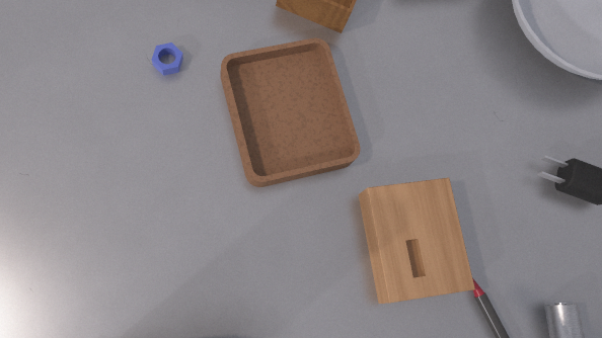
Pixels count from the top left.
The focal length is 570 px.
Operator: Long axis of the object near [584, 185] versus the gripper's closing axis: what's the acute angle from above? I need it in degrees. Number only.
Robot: 19
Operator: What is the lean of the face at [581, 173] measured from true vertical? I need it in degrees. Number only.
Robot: 90
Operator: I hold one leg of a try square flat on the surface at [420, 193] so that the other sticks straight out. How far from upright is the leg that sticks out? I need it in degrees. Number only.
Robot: 0
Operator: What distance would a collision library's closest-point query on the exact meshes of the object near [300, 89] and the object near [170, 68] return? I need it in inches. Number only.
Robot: 1
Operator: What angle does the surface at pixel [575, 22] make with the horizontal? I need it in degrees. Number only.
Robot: 0
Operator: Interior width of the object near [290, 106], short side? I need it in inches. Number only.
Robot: 3
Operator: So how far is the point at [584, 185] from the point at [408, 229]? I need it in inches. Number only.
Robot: 5
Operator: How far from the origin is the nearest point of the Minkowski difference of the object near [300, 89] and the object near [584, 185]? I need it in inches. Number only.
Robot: 5
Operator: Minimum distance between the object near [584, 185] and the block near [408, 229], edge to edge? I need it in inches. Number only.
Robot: 3
